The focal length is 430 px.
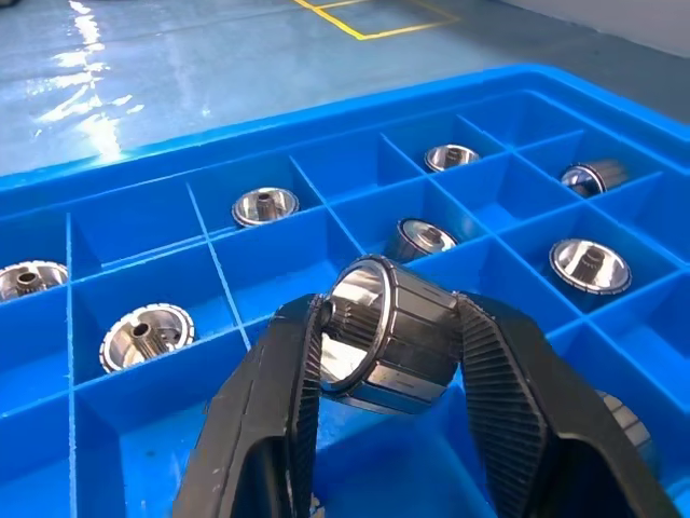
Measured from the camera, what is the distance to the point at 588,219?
194mm

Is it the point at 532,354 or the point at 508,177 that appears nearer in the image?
the point at 532,354

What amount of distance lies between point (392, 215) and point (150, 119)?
0.816ft

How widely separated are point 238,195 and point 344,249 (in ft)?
0.221

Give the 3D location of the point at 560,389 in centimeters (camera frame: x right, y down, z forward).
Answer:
(3.3, 2.0, 6.4)

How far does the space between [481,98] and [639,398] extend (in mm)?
182

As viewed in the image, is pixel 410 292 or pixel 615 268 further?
pixel 615 268

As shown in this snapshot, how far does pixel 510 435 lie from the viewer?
0.068m

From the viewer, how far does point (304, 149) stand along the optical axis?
223 millimetres

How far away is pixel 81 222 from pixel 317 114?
4.83 inches

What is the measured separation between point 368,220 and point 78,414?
143 mm

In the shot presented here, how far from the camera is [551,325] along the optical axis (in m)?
0.164

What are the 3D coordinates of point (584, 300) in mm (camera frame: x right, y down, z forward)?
(101, 18, 176)

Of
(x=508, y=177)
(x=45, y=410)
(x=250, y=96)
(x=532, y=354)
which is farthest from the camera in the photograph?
(x=250, y=96)

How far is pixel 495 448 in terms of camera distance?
7.3 cm

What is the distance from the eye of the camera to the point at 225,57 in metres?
0.452

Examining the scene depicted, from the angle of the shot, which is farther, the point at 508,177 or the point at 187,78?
the point at 187,78

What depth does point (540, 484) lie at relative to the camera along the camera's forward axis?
62 millimetres

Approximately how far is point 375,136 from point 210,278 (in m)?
0.119

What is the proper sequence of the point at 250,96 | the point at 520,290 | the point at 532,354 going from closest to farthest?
the point at 532,354 < the point at 520,290 < the point at 250,96

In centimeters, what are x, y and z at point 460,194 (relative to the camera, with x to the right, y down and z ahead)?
(6.4, -3.4, 23.0)

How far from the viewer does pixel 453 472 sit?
0.142 m

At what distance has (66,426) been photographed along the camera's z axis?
0.139 m
